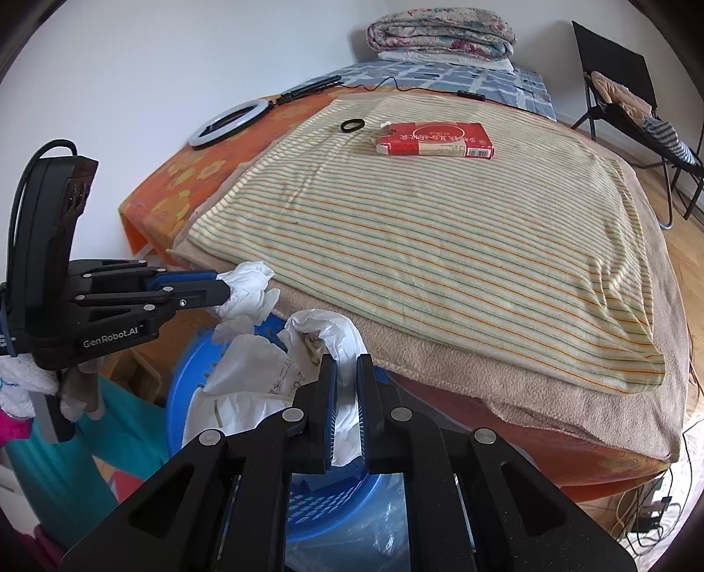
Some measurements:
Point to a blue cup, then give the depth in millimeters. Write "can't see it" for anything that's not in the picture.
can't see it

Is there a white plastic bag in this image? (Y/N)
Y

